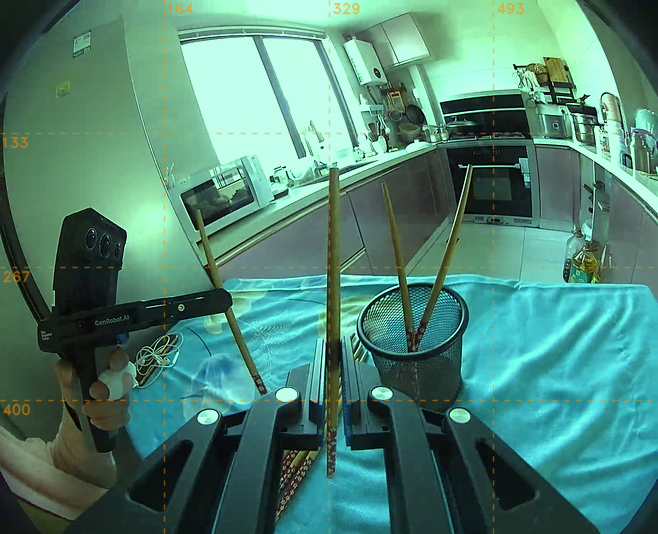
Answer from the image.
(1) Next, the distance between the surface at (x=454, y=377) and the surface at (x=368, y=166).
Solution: ~1.379 metres
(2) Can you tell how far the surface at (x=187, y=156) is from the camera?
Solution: About 1.056 metres.
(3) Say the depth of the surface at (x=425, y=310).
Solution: 0.203 metres or so.
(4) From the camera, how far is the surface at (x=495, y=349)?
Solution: I'd say 0.229 metres.
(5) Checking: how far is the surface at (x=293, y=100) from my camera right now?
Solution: The surface at (x=293, y=100) sits about 1.615 metres away.
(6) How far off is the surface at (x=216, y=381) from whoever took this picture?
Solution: Approximately 0.328 metres.
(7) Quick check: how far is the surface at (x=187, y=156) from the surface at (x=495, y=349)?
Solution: My estimate is 1.463 metres.
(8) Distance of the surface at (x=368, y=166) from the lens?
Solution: 1.330 metres from the camera.
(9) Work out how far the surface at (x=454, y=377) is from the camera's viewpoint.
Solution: About 0.187 metres from the camera.
